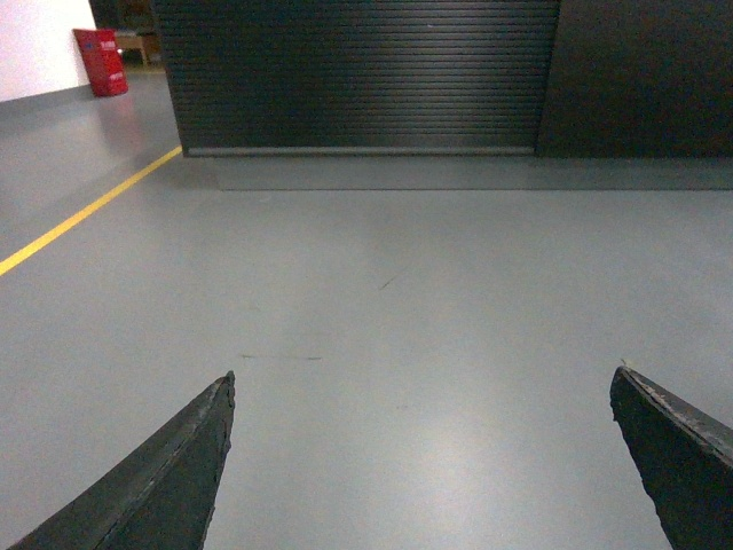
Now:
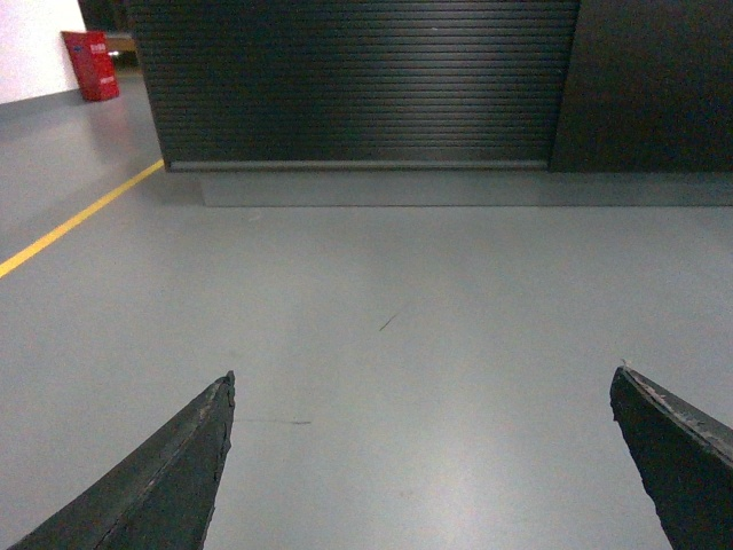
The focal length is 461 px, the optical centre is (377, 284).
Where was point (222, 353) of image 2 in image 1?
[234, 328]
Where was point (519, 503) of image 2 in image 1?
[505, 453]
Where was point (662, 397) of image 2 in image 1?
on the gripper
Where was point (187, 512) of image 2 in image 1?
on the gripper
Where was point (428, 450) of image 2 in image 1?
[425, 410]
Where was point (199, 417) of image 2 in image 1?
on the gripper
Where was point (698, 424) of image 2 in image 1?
on the gripper
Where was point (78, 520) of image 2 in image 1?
on the gripper
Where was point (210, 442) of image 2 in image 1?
on the gripper
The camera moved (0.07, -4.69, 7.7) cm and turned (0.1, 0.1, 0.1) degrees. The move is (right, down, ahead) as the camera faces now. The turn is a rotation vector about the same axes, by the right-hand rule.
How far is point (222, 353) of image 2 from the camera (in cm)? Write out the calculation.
Same point in image 1: (234, 328)
Lens distortion: small
Without the rotation = (234, 328) rotated by (-0.1, -0.1, -0.1) degrees = (233, 329)
Parallax in y = 329 - 353 = -24 px
Pixels from centre = 329 - 284 = 45 px
Depth = (focal length · move down - pixels from centre · move ahead) / parallax = (461 · (-4.69) - 45 · 7.7) / (-24) = (-2162.09 - 346.5) / (-24) = -2508.59 / (-24) = 104.5 cm
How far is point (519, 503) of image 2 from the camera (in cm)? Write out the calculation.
Same point in image 1: (505, 453)
Lens distortion: small
Without the rotation = (505, 453) rotated by (-0.1, -0.1, -0.1) degrees = (505, 454)
Parallax in y = 454 - 503 = -49 px
Pixels from centre = 454 - 284 = 170 px
Depth = (focal length · move down - pixels from centre · move ahead) / parallax = (461 · (-4.69) - 170 · 7.7) / (-49) = (-2162.09 - 1309) / (-49) = -3471.09 / (-49) = 70.8 cm
